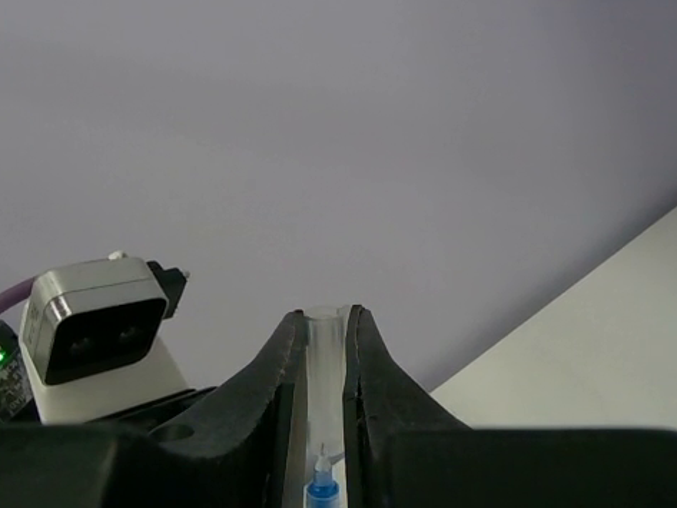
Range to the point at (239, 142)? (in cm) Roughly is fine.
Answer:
58 cm, roughly.
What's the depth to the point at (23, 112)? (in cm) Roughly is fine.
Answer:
52 cm or so.
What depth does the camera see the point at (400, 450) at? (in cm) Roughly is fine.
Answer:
Estimated at 4 cm.
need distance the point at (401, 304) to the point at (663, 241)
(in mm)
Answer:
That's roughly 322 mm.
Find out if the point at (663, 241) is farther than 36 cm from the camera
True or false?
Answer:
true
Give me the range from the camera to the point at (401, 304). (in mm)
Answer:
Around 673 mm.
